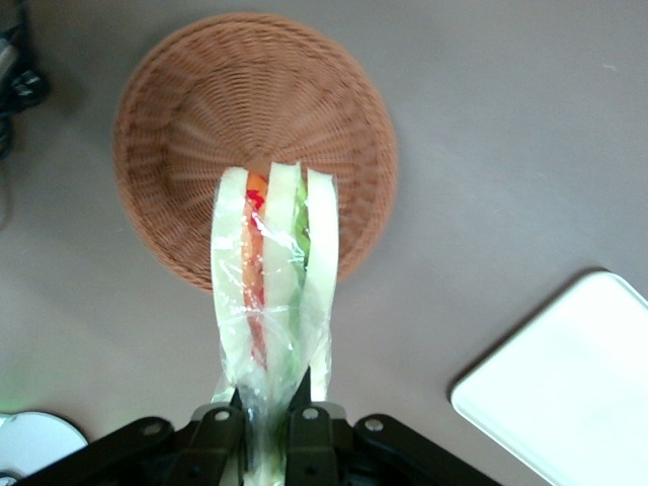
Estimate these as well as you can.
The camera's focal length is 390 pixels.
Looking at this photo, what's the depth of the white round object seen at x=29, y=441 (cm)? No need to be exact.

approx. 59 centimetres

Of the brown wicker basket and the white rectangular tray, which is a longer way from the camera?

the white rectangular tray

